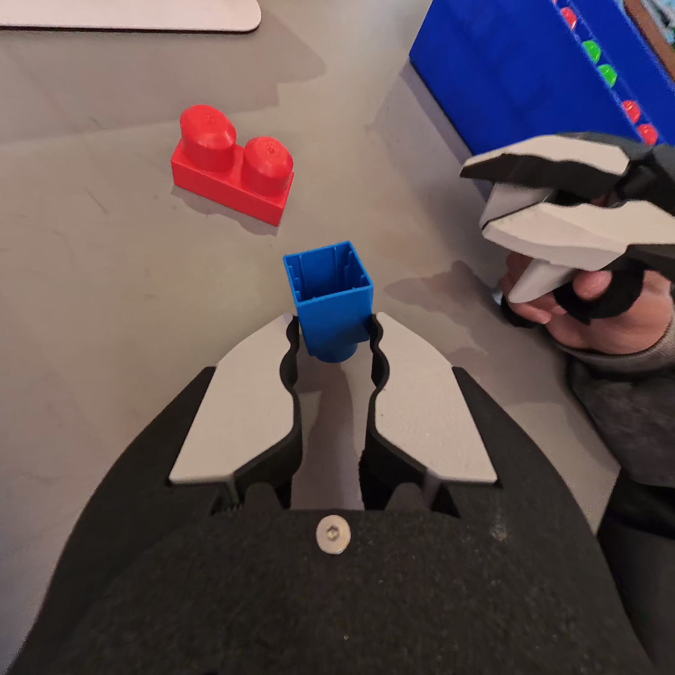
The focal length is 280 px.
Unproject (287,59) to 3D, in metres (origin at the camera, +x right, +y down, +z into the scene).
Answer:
(-0.041, -0.228, 0.232)

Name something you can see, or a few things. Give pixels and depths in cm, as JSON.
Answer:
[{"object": "blue one-stud block", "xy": [330, 303], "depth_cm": 11.2}, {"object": "red two-stud block", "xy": [233, 168], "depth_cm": 16.3}]

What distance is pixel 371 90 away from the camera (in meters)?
0.264

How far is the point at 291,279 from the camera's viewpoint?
12.7 centimetres

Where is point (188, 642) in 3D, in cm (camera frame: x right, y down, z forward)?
(-2.0, 4.1, 3.8)

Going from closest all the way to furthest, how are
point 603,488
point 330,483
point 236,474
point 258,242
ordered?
point 236,474
point 330,483
point 258,242
point 603,488

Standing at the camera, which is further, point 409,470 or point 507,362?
point 507,362

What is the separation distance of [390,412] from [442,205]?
0.815ft

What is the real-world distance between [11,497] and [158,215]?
0.142 metres

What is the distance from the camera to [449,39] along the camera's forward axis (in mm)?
265

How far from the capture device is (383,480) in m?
0.075

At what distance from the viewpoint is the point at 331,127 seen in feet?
0.759

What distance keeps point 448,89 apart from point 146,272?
33.5 cm

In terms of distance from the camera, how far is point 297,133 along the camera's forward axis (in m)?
0.216

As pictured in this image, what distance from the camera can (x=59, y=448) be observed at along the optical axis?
0.119m

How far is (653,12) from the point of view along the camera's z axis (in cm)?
98.5

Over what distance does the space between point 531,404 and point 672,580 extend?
0.622 ft

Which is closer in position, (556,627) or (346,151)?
(556,627)
